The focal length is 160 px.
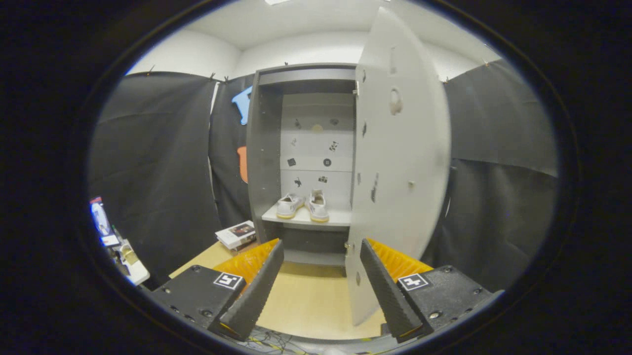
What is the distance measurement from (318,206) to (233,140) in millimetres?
833

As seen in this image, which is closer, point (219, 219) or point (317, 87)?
point (317, 87)

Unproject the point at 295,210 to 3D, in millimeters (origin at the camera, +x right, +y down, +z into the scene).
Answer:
(-98, 116, 609)

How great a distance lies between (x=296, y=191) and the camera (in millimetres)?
805

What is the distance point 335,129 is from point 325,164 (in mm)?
204

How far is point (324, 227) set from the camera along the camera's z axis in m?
0.796

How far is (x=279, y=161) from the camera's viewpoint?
760mm

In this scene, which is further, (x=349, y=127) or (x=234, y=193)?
(x=234, y=193)

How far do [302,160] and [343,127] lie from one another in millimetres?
272

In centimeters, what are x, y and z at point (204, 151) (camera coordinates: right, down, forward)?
(-81.0, -25.8, 89.1)

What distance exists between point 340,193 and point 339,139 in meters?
0.300

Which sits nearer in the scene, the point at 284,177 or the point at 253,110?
the point at 253,110

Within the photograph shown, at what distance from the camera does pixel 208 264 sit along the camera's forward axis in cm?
55.5

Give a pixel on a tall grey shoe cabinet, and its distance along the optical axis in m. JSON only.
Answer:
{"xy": [264, 148], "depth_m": 0.586}

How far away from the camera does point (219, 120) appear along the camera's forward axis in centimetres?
92.7

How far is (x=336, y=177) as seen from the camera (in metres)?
0.776

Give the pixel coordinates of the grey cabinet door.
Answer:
(400, 162)

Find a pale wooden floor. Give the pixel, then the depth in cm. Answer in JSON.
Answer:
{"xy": [306, 301], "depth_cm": 45.0}

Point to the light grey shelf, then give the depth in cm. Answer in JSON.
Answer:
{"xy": [335, 218], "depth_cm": 58.1}

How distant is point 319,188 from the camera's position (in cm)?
79.3

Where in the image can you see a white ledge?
(134, 268)

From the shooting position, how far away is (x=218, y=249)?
0.692 metres
